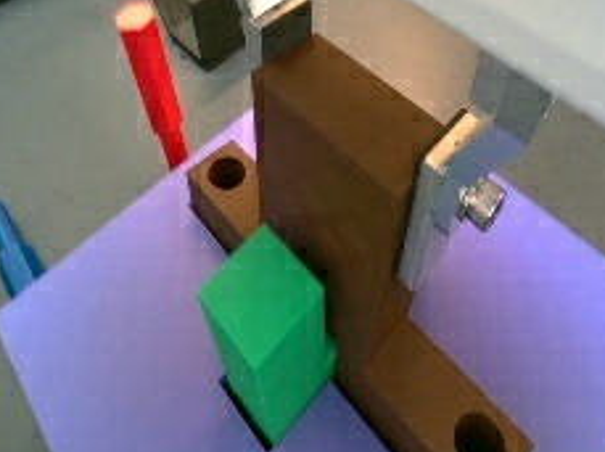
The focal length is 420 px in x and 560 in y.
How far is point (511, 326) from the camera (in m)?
0.188
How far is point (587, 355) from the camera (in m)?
0.181
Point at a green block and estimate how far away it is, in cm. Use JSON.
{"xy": [265, 313], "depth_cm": 13.0}
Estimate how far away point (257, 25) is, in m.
0.138
